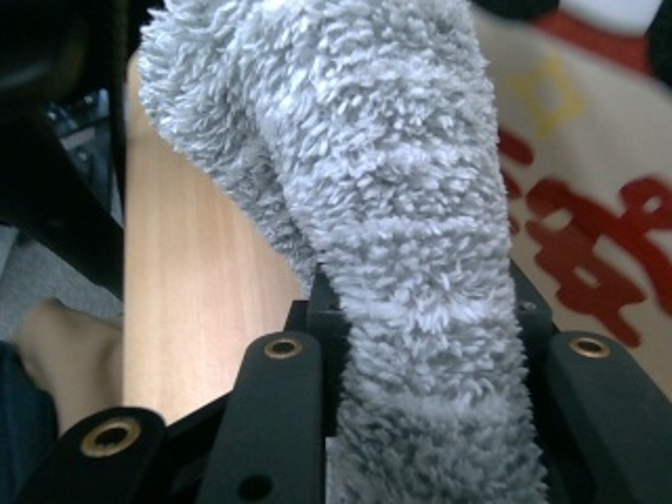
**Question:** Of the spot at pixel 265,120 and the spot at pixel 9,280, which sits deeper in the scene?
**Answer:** spot at pixel 9,280

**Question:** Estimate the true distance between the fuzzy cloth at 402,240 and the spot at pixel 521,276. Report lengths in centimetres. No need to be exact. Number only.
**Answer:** 3

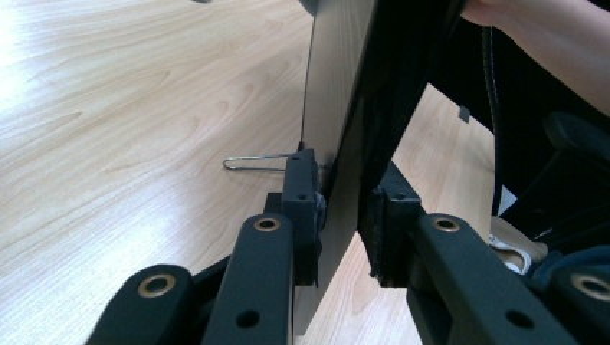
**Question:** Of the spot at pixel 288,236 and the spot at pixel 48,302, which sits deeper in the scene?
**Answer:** spot at pixel 48,302

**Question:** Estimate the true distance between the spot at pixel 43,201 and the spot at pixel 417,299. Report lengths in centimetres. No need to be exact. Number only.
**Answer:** 25

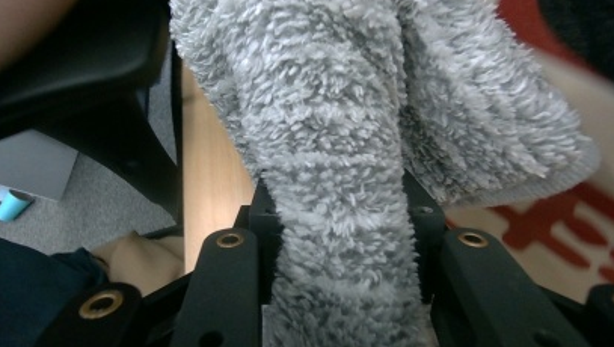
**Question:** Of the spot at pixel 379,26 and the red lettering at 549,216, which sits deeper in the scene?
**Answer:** red lettering at 549,216

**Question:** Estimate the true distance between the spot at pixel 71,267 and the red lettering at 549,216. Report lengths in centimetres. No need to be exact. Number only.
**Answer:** 35

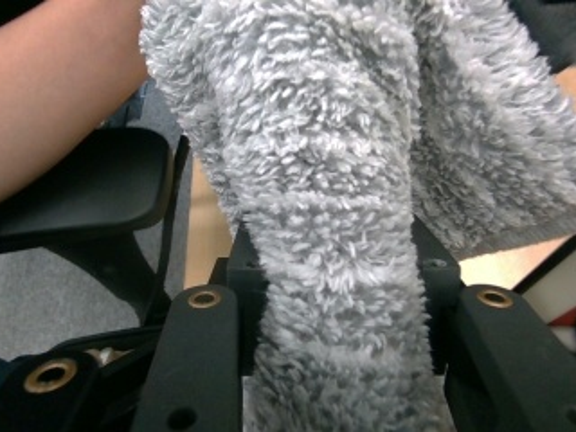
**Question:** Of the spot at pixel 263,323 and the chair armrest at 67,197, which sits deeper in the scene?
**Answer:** chair armrest at 67,197

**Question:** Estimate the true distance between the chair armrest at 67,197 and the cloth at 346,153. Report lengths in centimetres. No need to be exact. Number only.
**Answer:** 26

